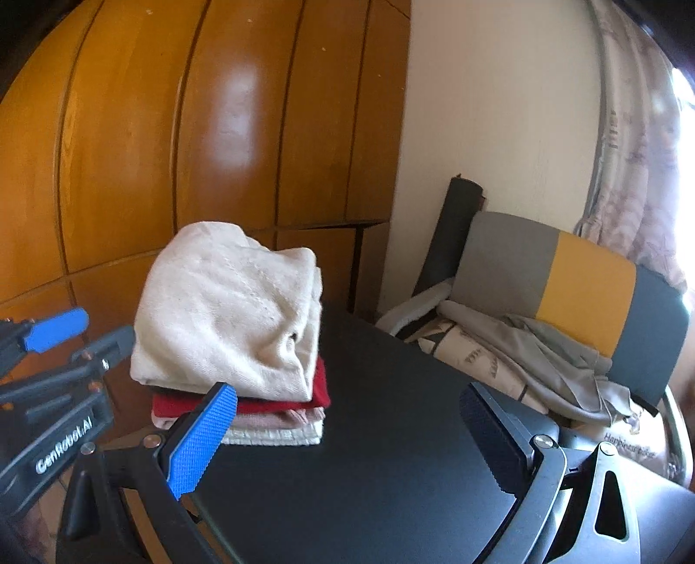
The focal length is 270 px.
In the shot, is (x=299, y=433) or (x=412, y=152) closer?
(x=299, y=433)

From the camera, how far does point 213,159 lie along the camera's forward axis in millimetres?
658

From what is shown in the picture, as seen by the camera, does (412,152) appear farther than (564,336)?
Yes

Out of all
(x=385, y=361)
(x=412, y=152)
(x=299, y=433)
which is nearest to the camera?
(x=299, y=433)

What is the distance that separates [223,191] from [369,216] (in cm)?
78.2

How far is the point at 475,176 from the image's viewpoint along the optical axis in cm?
107.6

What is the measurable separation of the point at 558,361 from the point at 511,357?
19.0 centimetres

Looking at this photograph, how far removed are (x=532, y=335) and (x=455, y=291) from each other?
39.2cm

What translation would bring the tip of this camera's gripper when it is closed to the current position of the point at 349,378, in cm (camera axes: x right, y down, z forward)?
(0.5, 11.8, 40.0)

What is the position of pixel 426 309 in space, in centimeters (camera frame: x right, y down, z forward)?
(28.7, 2.7, 93.4)

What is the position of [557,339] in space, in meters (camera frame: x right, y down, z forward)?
(0.735, 0.131, 0.713)

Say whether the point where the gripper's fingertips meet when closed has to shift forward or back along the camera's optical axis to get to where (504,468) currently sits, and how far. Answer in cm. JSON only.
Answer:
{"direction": "back", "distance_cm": 6.4}

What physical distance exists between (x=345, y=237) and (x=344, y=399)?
0.887 meters

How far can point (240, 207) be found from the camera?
31.51 inches

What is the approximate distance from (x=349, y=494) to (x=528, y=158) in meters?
1.334

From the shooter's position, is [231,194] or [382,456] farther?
[231,194]

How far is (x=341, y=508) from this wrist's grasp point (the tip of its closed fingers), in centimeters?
28.0

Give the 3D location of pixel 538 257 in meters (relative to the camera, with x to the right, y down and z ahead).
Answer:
(0.738, -0.172, 0.825)

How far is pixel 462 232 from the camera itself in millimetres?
1076

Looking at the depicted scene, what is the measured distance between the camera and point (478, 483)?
0.307m

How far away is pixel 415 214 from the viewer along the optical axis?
1.378 m

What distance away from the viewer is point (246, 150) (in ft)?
2.384

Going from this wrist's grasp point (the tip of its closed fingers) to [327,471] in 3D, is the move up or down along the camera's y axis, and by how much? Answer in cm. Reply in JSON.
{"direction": "down", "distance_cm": 20.9}

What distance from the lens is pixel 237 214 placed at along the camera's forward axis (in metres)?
0.802

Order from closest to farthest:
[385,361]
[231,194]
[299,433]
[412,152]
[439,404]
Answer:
[299,433]
[439,404]
[385,361]
[231,194]
[412,152]

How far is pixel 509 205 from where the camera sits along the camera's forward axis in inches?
39.56

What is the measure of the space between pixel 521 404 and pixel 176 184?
3.433 ft
